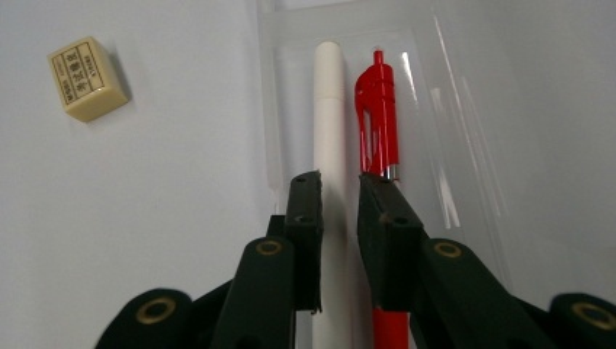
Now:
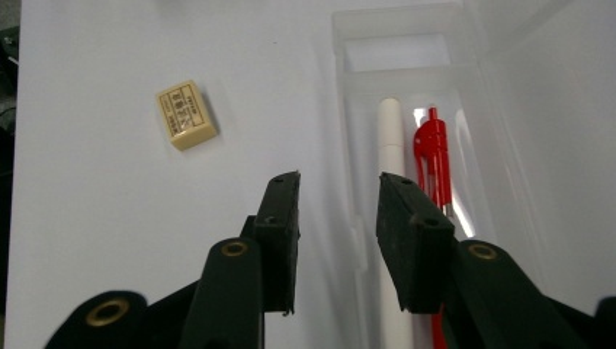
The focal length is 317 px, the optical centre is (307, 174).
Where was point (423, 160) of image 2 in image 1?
[365, 114]
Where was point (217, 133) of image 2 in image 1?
[128, 98]
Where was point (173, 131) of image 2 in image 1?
[68, 98]
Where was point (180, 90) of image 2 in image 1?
[76, 50]
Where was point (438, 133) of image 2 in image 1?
[382, 80]
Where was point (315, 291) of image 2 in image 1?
hidden
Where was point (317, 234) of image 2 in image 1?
[244, 209]
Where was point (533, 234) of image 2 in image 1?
[495, 192]
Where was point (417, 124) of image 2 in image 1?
[359, 70]
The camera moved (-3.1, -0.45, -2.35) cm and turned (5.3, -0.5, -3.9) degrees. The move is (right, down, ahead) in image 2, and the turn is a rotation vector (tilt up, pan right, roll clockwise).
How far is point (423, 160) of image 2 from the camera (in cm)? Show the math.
Same point in image 1: (365, 114)
Lens distortion: small
Corrected for the turn = (365, 114) rotated by (-5.3, 0.5, 3.9) degrees = (370, 148)
Disparity in x = 370 - 423 = -53 px
Pixels from centre = 370 - 307 = 63 px
Depth = (focal length * move right - pixels from centre * move ahead) / disparity = (317 * (-3.1) - 63 * (-2.35)) / (-53) = (-982.7 - (-148.05)) / (-53) = -834.65 / (-53) = 15.7 cm
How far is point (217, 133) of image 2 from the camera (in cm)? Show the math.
Same point in image 1: (128, 98)
Lens distortion: small
Corrected for the turn = (128, 98) rotated by (-5.3, 0.5, 3.9) degrees = (139, 117)
Disparity in x = 139 - 217 = -78 px
Pixels from centre = 139 - 307 = -168 px
Depth = (focal length * move right - pixels from centre * move ahead) / disparity = (317 * (-3.1) - (-168) * (-2.35)) / (-78) = (-982.7 - 394.8) / (-78) = -1377.5 / (-78) = 17.7 cm
